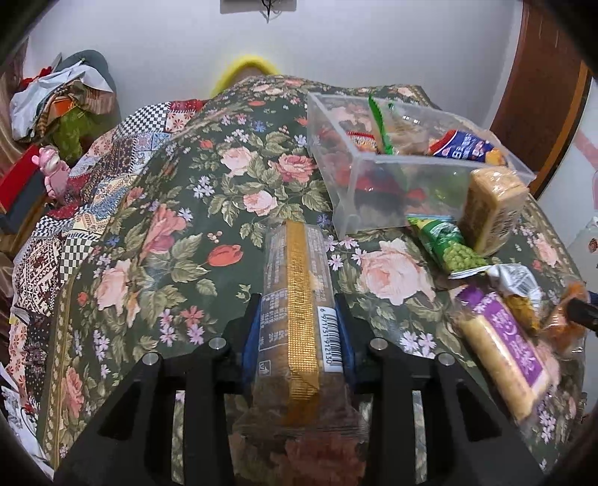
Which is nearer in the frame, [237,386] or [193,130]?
[237,386]

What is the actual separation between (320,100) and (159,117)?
685 millimetres

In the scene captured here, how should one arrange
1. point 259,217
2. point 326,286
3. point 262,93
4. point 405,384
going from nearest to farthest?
1. point 405,384
2. point 326,286
3. point 259,217
4. point 262,93

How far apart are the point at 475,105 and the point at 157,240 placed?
2377 mm

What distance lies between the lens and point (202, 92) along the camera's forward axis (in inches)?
42.19

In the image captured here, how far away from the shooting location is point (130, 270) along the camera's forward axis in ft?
0.561

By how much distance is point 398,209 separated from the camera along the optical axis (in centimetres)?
16.7

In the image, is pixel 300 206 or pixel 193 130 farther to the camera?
pixel 193 130

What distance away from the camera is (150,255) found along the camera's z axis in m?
0.162

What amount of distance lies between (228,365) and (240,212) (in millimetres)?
160

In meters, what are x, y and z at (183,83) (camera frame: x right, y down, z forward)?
(-0.685, -0.927, 0.986)

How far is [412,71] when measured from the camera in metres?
1.119

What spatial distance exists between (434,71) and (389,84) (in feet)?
1.371

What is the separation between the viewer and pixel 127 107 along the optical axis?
955 mm

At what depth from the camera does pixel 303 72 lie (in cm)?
110.6

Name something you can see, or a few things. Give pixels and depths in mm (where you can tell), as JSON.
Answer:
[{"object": "green pea bag", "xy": [453, 250], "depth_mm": 138}, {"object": "pink toy", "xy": [54, 172]}, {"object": "purple-label pack", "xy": [504, 351]}, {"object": "gold strip", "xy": [299, 292], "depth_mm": 99}, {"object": "clear plastic bin", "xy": [358, 202]}]

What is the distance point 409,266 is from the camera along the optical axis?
0.159 meters

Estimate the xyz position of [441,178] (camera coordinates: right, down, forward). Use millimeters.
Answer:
(107, -47, 144)
